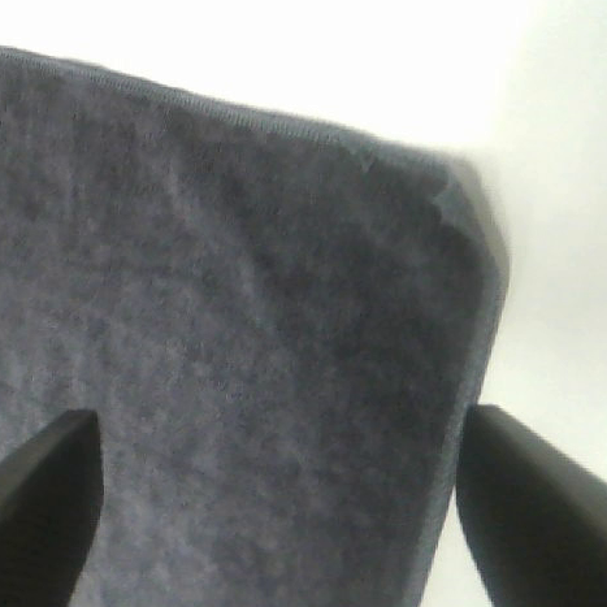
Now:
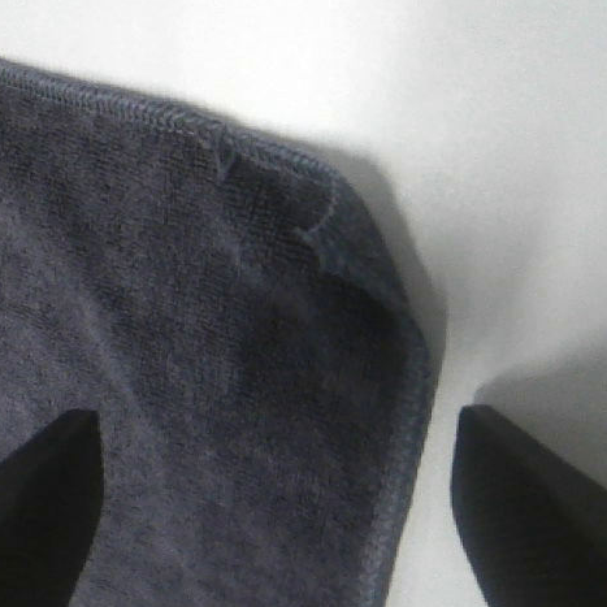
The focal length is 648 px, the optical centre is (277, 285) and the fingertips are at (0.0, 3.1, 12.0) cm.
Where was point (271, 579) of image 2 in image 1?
[373, 460]
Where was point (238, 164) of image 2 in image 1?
[376, 163]
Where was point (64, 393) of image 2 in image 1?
[213, 336]
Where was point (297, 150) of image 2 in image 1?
[419, 153]
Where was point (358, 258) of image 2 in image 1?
[463, 216]
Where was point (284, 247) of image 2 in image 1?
[405, 216]
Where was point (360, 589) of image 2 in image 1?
[442, 456]
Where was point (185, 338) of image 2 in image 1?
[321, 287]
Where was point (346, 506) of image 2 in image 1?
[435, 396]
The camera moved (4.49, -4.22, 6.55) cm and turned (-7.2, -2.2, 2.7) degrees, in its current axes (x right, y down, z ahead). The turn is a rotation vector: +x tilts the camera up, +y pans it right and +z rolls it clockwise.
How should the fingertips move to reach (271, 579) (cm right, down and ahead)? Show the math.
In image 1: (373, 460)
Lens distortion: small
Without the rotation = (373, 460) rotated by (7.2, 2.2, -2.7) degrees = (402, 371)
Shift in y = 371 − 579 = -208 px
Pixels from centre = 371 − 285 = 86 px
Depth = (focal length × move down − pixels from centre × move ahead) ÷ shift = (648 × (-4.22) − 86 × 6.55) ÷ (-208) = (-2734.56 − 563.3) ÷ (-208) = -3297.86 ÷ (-208) = 15.9 cm
Right of the camera = (x − centre x) × depth ÷ focal length = (271 − 277) × 15.9 ÷ 648 = -0.1 cm
Down from the camera = (y − centre y) × depth ÷ focal length = (579 − 285) × 15.9 ÷ 648 = 7.2 cm
From the fingertips = (right, down, depth) − fingertips = (-0.1, 7.2, 15.9) − (0.0, 3.1, 12.0) = (-0.1, 4.1, 3.9) cm
Between the fingers? no
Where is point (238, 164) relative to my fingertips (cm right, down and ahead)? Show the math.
In image 1: (376, 163)
Lens distortion: small
Without the rotation = (376, 163) rotated by (7.2, 2.2, -2.7) degrees = (397, 70)
Shift in x = 397 − 238 = 159 px
Pixels from centre = 397 − 277 = 120 px
Depth = (focal length × move right − pixels from centre × move ahead) ÷ shift = (648 × 4.49 − 120 × 6.55) ÷ 159 = (2909.52 − 786) ÷ 159 = 2123.52 ÷ 159 = 13.4 cm
Right of the camera = (x − centre x) × depth ÷ focal length = (238 − 277) × 13.4 ÷ 648 = -0.8 cm
Down from the camera = (y − centre y) × depth ÷ focal length = (164 − 285) × 13.4 ÷ 648 = -2.5 cm
From the fingertips = (right, down, depth) − fingertips = (-0.8, -2.5, 13.4) − (0.0, 3.1, 12.0) = (-0.8, -5.6, 1.4) cm
Between the fingers? no
